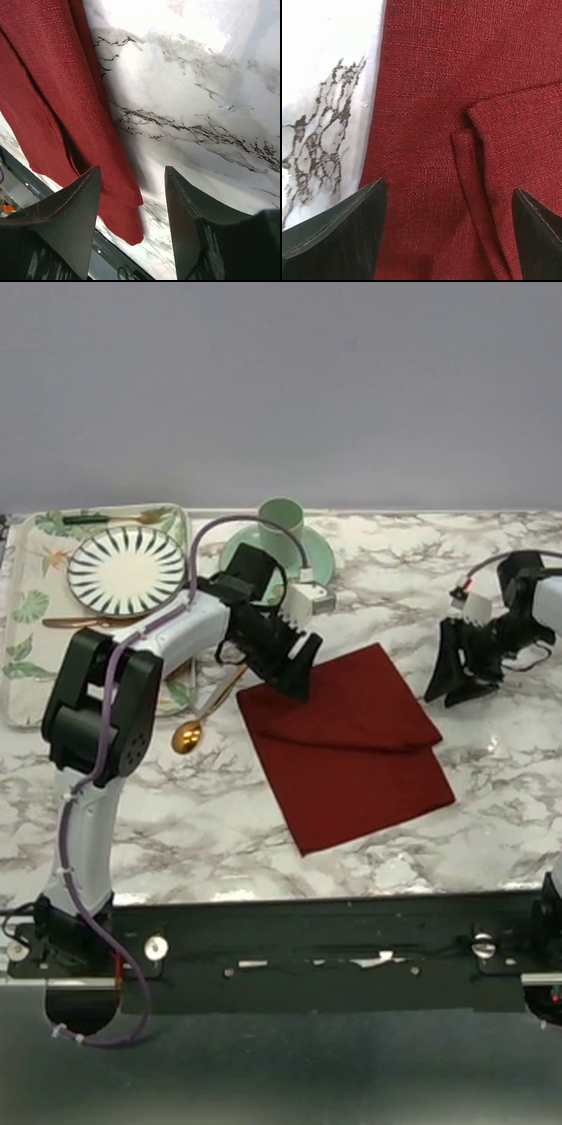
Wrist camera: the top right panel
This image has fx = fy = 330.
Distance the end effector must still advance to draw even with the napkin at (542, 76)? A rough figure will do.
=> 6 centimetres
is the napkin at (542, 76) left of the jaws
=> no
